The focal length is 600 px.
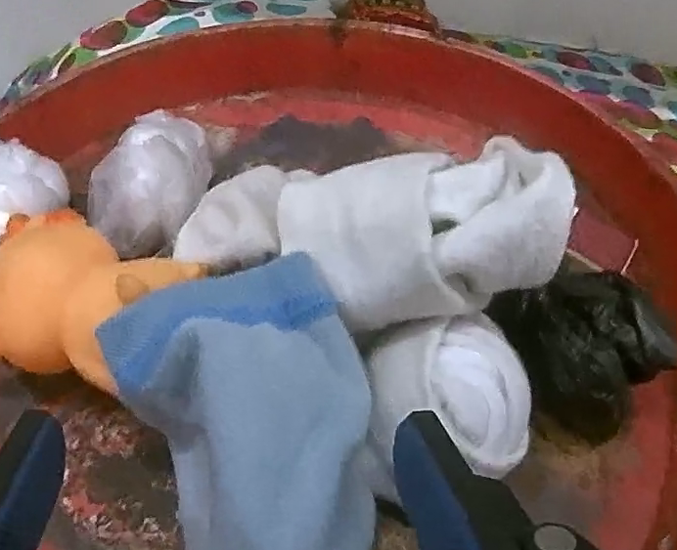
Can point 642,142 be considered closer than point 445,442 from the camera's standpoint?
No

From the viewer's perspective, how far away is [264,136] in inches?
11.08

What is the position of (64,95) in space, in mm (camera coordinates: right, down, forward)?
(-123, -83, 246)

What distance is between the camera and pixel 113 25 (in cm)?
31.8

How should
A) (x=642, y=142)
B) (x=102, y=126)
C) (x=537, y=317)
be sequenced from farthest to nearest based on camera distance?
(x=102, y=126) → (x=642, y=142) → (x=537, y=317)

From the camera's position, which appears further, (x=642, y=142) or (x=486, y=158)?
(x=642, y=142)

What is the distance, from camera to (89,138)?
0.265 m

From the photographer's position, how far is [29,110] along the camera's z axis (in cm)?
23.5

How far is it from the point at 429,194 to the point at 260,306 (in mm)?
52

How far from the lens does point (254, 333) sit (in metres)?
0.142

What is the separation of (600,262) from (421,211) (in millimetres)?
93

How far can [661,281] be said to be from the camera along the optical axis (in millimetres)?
232

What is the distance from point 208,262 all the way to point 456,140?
160 mm

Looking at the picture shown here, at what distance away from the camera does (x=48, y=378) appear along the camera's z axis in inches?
7.32

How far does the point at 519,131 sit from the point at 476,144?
0.077ft

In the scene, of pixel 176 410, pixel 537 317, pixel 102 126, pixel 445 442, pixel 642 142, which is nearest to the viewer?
pixel 445 442

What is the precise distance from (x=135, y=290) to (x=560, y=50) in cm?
35.1

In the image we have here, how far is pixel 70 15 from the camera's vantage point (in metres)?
0.392

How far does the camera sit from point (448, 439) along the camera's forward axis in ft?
0.344

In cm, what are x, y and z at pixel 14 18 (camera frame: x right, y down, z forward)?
(-24.6, -20.4, 39.1)

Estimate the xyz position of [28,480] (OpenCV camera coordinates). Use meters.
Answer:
(-0.049, 0.034, 0.085)

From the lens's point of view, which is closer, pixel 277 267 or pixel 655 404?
pixel 277 267

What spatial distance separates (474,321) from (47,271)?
124 mm
